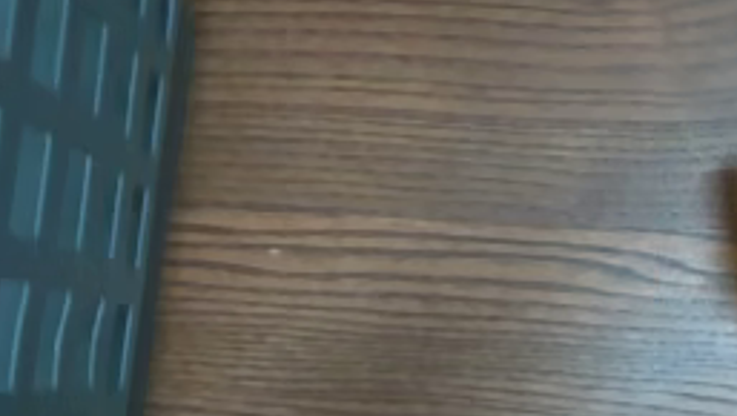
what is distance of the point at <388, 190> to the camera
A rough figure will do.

0.34 m.

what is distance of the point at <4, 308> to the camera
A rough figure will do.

0.24 m.

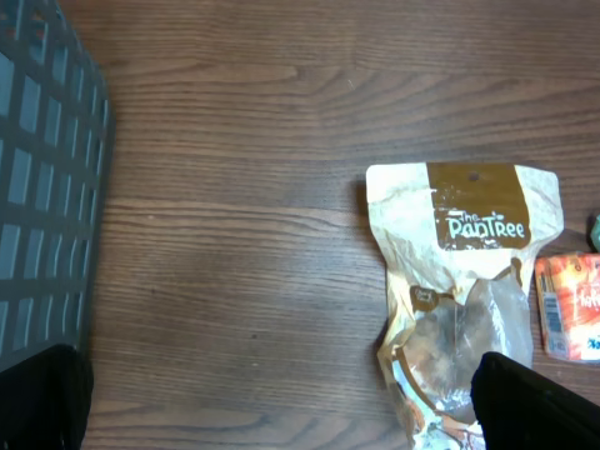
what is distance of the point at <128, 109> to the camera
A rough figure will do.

0.34 m.

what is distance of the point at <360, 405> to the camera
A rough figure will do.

0.31 m.

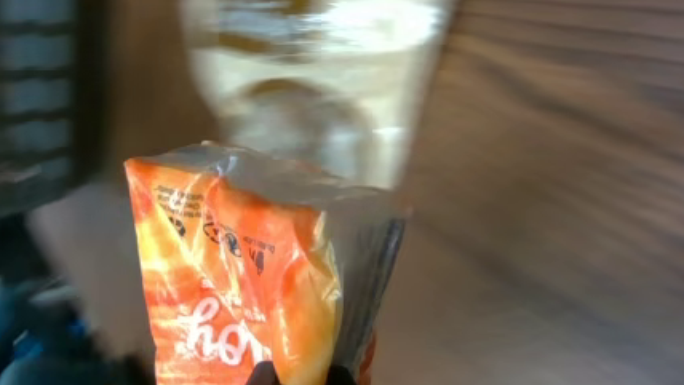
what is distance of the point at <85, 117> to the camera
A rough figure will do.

0.46 m.

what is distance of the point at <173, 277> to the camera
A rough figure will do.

0.11 m.

